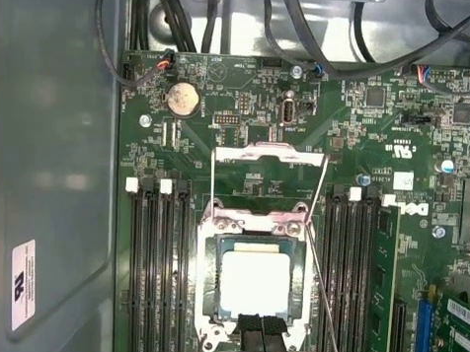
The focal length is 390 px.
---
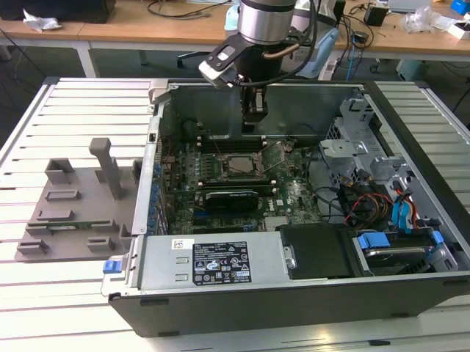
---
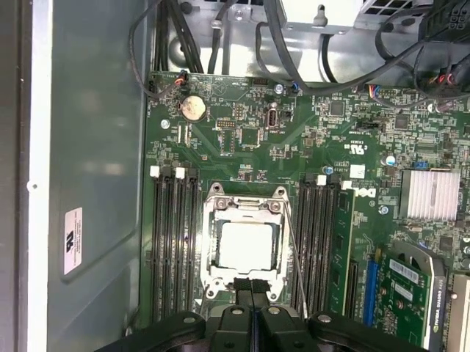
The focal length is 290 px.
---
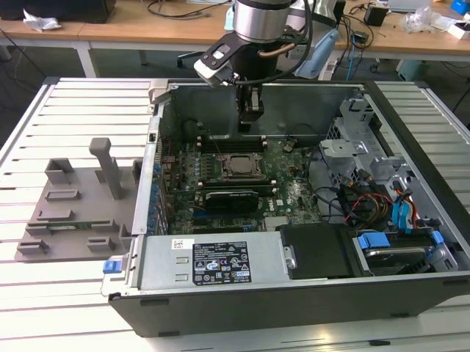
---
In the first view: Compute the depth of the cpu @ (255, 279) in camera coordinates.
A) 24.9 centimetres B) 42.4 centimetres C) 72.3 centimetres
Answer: A
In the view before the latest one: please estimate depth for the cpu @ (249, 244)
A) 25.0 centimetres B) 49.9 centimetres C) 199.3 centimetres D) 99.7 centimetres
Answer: A
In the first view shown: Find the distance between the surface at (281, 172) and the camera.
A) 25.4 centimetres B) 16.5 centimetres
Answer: A
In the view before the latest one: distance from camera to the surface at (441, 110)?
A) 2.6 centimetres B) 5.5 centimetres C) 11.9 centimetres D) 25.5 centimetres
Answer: D
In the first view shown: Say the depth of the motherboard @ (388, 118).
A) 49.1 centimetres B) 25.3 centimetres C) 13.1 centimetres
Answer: B
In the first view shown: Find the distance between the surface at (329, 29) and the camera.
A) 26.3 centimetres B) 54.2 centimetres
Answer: A
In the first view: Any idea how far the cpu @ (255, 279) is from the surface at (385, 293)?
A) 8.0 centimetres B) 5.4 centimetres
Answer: A
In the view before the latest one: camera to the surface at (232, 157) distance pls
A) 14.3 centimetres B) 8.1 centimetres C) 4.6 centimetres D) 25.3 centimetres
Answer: D
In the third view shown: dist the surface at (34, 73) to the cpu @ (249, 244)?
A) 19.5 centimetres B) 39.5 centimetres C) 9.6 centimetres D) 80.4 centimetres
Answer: A
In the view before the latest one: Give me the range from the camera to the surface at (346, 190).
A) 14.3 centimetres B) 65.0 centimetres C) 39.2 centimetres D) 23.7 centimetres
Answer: D
